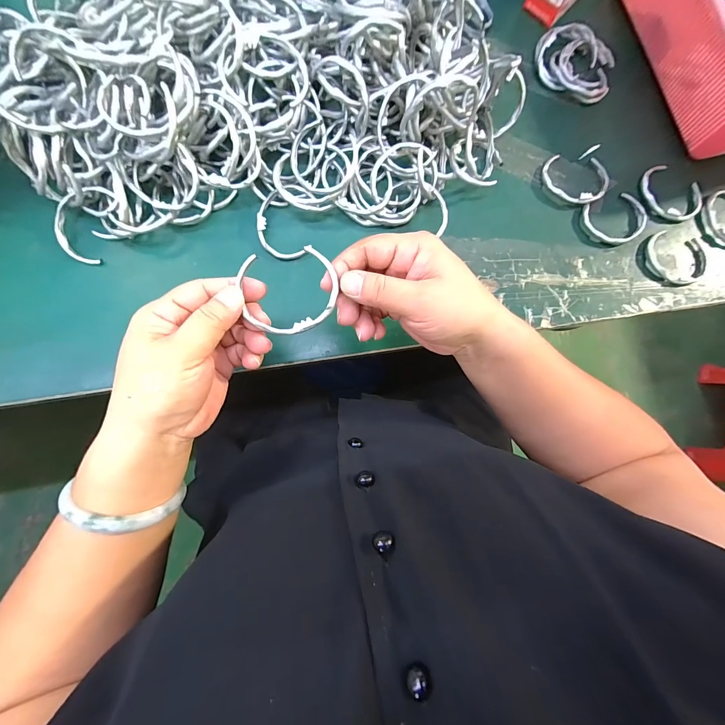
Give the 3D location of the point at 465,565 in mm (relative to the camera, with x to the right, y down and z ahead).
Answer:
(48, 95, 151)

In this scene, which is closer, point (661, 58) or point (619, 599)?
point (619, 599)

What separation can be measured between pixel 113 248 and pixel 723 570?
1.491 feet

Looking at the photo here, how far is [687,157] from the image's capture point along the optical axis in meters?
0.348

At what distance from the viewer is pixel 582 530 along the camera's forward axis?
0.528 feet

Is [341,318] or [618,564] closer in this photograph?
[618,564]

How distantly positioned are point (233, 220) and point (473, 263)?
0.235 m

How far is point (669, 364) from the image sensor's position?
1119 millimetres

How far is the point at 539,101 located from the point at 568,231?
149mm

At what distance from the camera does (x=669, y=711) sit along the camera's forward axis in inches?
4.22

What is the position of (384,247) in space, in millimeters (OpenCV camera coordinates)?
(14, -74, 207)

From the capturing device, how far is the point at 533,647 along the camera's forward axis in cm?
12.6

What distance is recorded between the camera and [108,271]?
0.288 metres

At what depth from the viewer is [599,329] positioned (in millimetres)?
1092

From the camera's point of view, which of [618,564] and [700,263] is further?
[700,263]

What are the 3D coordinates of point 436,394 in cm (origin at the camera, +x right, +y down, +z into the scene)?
(10.9, 4.7, 48.0)

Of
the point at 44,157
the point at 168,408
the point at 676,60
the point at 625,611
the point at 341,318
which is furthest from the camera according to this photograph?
the point at 676,60

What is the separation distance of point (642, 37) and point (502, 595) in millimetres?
557

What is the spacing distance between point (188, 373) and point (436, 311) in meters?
0.151

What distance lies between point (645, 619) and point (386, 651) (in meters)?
0.103

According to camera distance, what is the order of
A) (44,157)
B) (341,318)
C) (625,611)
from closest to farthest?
(625,611), (341,318), (44,157)

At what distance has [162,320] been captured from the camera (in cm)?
19.8

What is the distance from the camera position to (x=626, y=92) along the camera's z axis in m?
0.351
